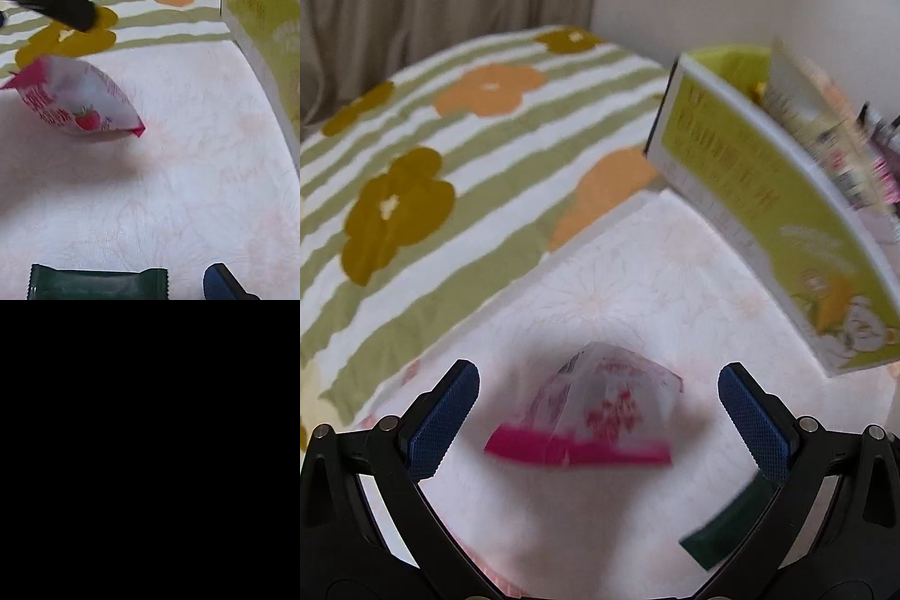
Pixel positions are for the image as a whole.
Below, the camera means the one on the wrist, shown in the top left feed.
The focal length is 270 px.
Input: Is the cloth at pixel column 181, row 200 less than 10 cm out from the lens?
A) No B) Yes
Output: A
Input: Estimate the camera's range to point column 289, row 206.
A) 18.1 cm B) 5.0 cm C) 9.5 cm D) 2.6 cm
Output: A
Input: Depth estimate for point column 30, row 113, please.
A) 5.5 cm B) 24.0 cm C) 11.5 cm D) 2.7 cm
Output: B
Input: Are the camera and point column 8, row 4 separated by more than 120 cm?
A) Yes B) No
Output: B
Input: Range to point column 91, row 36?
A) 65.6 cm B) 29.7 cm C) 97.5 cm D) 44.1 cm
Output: A
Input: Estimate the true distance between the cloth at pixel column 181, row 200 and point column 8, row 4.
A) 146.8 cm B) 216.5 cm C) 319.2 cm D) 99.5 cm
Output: D
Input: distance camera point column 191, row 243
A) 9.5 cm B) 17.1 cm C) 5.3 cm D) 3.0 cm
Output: B
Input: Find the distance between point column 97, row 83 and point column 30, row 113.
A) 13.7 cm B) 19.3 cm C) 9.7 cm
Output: C
